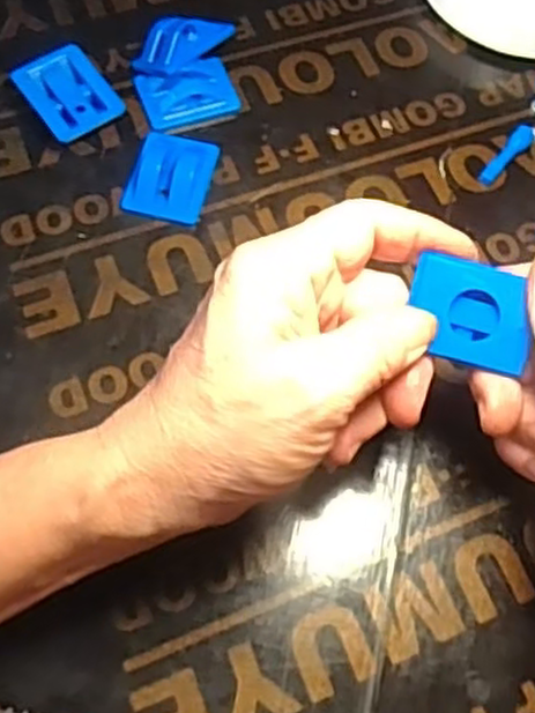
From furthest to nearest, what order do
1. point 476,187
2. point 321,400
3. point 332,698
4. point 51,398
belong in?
point 476,187 > point 51,398 > point 332,698 > point 321,400

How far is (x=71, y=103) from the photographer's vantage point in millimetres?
386

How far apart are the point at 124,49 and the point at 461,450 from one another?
253 mm

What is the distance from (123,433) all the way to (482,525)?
0.147 meters

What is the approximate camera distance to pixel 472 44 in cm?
43.0

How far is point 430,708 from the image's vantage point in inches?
12.08

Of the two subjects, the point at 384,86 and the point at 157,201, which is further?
the point at 384,86

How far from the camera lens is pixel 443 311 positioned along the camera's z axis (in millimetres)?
290

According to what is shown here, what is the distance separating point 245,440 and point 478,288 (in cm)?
9.8

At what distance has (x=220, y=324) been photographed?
0.259 metres

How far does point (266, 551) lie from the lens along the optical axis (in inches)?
12.68

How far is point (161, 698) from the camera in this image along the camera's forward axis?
0.993 feet

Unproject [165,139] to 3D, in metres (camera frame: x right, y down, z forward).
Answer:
(-0.047, -0.101, 0.389)

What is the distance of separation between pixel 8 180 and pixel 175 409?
0.584 ft

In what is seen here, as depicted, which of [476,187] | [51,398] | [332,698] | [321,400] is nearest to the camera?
[321,400]

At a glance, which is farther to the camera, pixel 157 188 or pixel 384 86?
pixel 384 86

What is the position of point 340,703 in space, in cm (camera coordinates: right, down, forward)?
(2.5, 11.5, 30.6)

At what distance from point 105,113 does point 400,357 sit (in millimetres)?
197

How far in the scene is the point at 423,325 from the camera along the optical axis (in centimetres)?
28.7

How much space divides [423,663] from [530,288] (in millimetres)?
136

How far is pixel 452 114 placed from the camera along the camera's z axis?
411 mm

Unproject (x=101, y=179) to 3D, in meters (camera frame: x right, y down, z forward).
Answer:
(-0.075, -0.081, 0.384)

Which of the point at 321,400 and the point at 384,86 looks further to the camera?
the point at 384,86
